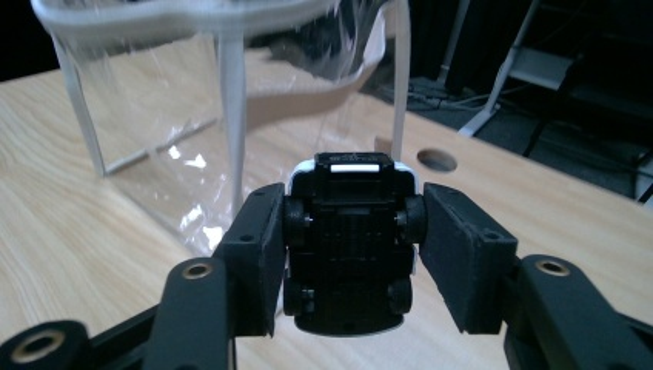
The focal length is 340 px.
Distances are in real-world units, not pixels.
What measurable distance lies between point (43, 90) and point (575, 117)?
218.8 centimetres

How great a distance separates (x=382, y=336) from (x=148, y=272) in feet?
0.614

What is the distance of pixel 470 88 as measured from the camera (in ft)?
6.569

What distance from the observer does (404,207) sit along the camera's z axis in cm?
10.1

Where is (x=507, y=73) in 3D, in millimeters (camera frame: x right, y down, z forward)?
(905, -556, 1660)

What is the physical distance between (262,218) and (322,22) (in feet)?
0.425

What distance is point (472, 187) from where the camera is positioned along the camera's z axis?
371 millimetres

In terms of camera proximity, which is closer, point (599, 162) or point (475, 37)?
point (599, 162)

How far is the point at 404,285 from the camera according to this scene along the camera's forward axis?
0.101 meters

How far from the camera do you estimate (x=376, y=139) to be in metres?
0.341

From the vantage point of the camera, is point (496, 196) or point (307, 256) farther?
point (496, 196)

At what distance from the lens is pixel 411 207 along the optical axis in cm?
9.7

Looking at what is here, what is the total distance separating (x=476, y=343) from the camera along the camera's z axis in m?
0.240

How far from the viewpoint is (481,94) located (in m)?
1.959

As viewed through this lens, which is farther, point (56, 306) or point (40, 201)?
point (40, 201)

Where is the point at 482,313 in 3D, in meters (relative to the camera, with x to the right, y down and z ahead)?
(0.034, 0.028, 0.073)

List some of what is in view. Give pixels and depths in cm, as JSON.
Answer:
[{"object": "bag", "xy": [191, 93], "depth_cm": 48.4}, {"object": "tabletop", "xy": [438, 159], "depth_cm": 40.8}]

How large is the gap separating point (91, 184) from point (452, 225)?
0.366m
